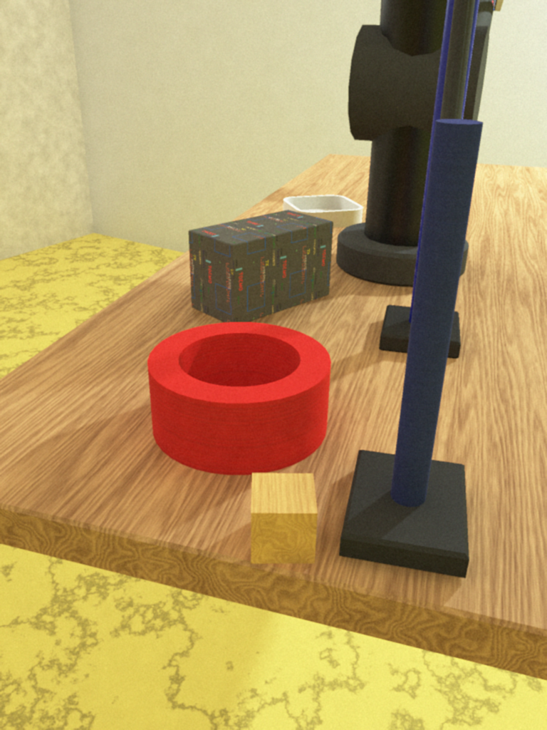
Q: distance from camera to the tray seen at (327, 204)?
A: 37.6 in.
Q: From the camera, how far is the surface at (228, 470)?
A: 14.6 in.
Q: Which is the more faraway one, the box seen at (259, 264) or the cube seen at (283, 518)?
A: The box.
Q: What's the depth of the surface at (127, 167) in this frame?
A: 150.2 in.
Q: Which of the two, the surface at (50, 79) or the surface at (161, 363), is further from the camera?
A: The surface at (50, 79).
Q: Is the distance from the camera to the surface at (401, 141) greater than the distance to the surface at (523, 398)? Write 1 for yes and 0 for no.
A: 1
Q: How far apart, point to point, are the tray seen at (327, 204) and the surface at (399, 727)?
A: 37.5 in.
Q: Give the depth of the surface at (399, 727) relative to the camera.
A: 47.1 in.
